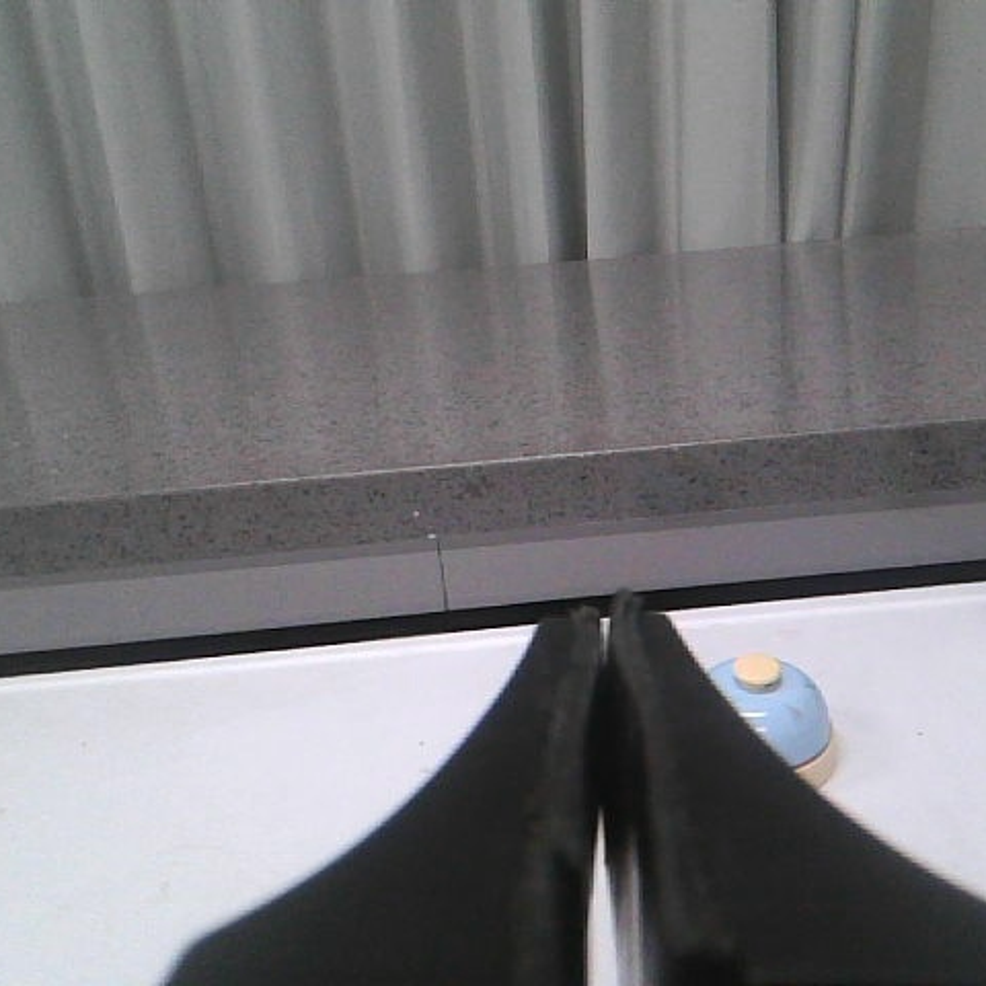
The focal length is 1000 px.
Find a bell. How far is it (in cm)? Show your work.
Location: (779, 715)
Opposite edges: (735, 657), (828, 750)
Span in pixels = sqrt((828 - 735)**2 + (750 - 657)**2) = 132 px
Actual span ~ 5.1 cm
Depth = focal length * actual span / span in pixels = 1000 * 5.1 / 132 = 38.6 cm
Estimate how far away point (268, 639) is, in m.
0.551
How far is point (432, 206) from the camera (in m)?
1.110
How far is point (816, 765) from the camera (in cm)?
40.6
